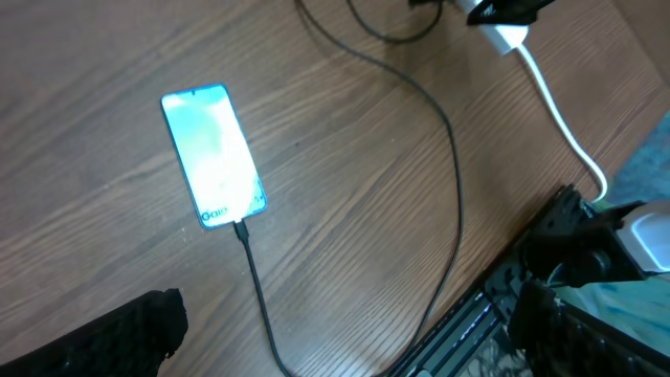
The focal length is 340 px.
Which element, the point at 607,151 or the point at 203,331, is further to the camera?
the point at 607,151

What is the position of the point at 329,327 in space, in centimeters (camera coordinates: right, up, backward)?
(-0.8, -16.3, -40.1)

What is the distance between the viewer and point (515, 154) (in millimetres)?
539

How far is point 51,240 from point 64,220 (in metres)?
0.021

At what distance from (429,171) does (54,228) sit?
0.441 metres

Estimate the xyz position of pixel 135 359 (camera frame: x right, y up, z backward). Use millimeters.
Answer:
(-49, -42, -82)

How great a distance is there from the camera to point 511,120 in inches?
21.59

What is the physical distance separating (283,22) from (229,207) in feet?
0.837

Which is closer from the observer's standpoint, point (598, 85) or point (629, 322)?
point (598, 85)

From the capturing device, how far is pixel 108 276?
0.339m

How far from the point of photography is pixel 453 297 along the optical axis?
0.460 meters

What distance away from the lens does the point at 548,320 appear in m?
0.079

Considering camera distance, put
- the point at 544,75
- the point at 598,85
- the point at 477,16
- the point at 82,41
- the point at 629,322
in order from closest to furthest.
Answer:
the point at 82,41 < the point at 477,16 < the point at 544,75 < the point at 598,85 < the point at 629,322

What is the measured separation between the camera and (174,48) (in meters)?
0.397

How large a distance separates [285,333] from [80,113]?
324 mm

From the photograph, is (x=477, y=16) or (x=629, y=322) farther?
(x=629, y=322)

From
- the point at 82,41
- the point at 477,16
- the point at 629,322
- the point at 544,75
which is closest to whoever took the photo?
the point at 82,41

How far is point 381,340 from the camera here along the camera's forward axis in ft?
1.374

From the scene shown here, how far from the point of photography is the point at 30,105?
0.342 m

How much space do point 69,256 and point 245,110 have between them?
0.236 metres

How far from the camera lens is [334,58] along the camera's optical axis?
0.463m

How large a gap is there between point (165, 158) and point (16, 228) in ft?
0.483

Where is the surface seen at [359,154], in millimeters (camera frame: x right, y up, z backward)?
(31, 46, -451)
